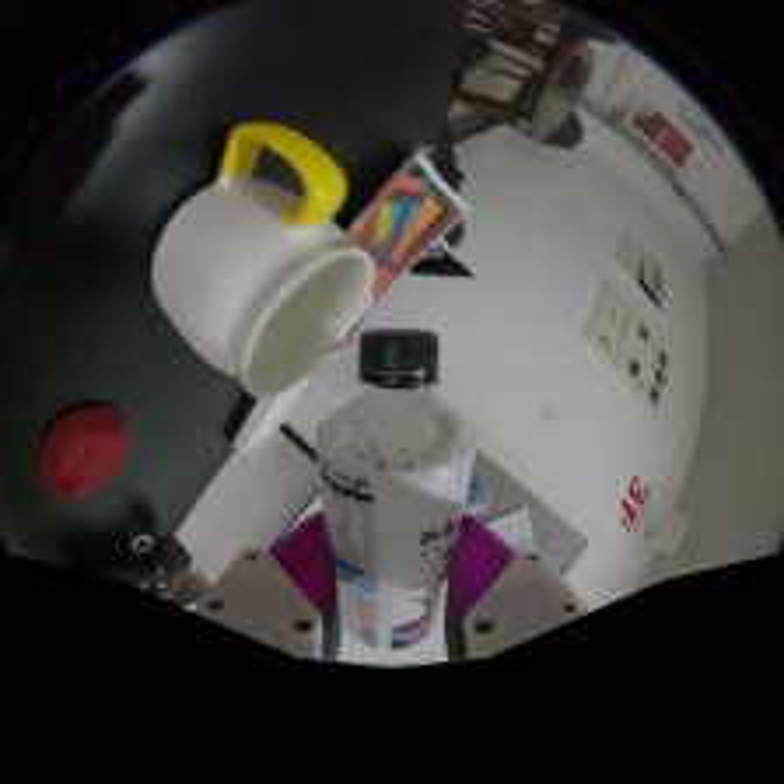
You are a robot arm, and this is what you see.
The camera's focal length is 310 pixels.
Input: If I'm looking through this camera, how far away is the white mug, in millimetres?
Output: Approximately 91 mm
